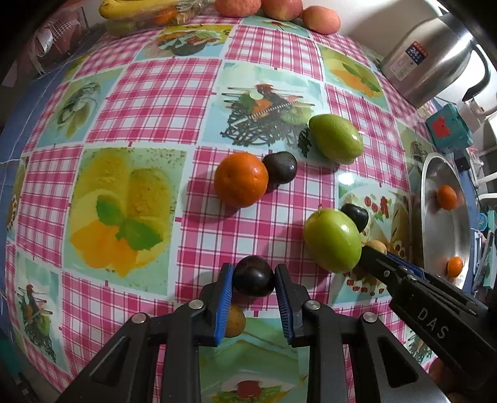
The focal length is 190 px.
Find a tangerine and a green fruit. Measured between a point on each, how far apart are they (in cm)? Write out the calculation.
Tangerine: pixel (240, 177), depth ≈ 11.5 cm
Green fruit: pixel (339, 140), depth ≈ 13.2 cm
Offset across the image ≈ 8.5 cm
Depth offset = 13.2 − 11.5 = 1.7 cm
Distance = √(offset across the image² + depth offset²) = √(8.5² + 1.7²) = 8.7 cm
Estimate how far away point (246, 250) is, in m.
0.139
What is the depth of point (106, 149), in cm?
13.0
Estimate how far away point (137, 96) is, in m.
0.142
